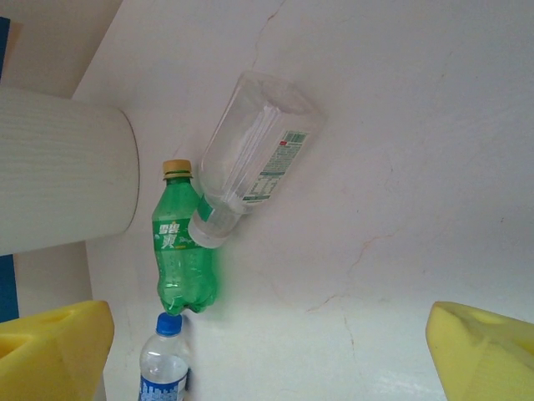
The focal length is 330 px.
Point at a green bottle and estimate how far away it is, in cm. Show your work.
Position in the image: (188, 284)
Edge pixels: (176, 159), (189, 308)
Apparent span = √((189 − 176)² + (308 − 159)²) = 150 px
Actual span ≈ 15.6 cm
Distance = focal length × actual span / apparent span = 330 × 15.6 / 150 = 34.3 cm
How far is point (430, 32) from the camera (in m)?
0.195
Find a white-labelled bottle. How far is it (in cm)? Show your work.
Position in the image: (163, 358)
Edge pixels: (140, 356), (189, 357)
Apparent span = √((189 − 140)² + (357 − 356)²) = 49 px
Actual span ≈ 6.0 cm
Distance = focal length × actual span / apparent span = 330 × 6.0 / 49 = 40.4 cm
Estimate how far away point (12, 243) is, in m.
0.424
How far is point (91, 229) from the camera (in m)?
0.488
